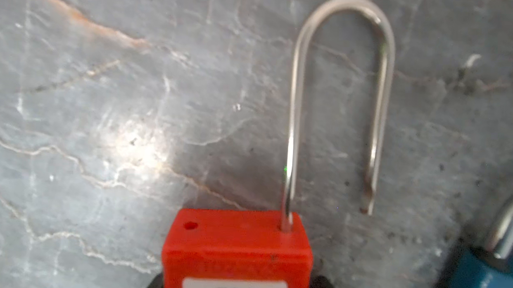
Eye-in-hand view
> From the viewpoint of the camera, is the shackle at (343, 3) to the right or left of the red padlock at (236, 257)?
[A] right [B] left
[A]
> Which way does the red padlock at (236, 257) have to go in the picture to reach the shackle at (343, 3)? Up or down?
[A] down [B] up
[B]
